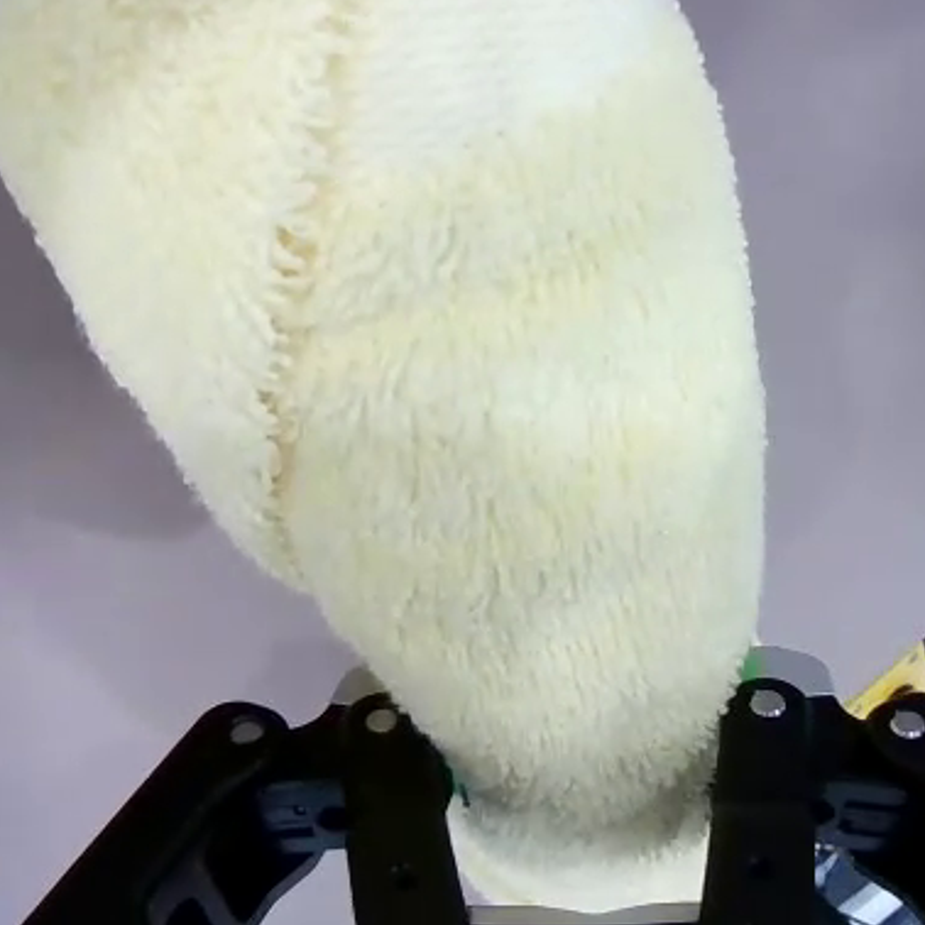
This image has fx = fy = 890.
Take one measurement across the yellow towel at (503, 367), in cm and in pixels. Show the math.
True size ≈ 7.4 cm
Endpoints: (173, 448), (751, 307)
Apparent size = √((751 - 173)² + (448 - 307)²) = 595 px
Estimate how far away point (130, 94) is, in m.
0.086
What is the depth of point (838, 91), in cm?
19.0
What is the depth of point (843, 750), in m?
0.101
